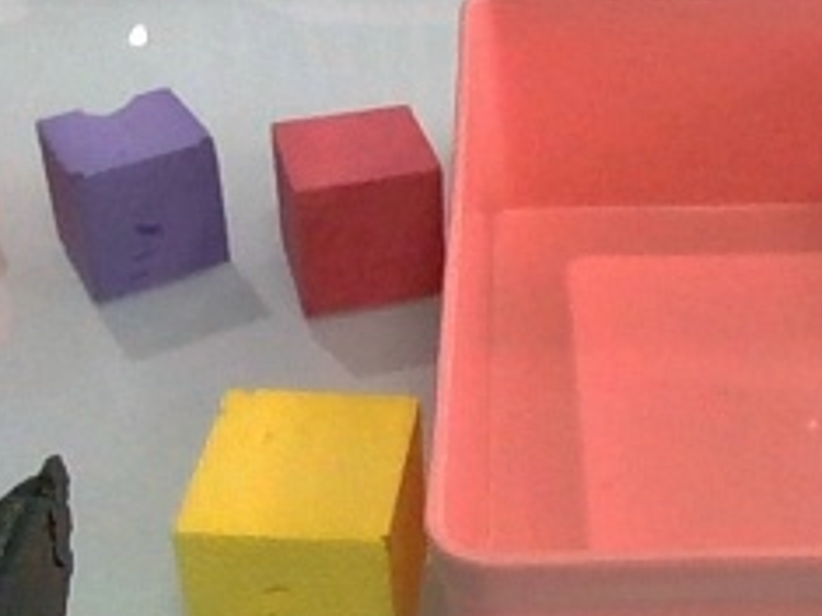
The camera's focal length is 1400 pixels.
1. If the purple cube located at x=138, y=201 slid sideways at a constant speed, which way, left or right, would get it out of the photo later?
right
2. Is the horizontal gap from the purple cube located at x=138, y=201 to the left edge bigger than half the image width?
no
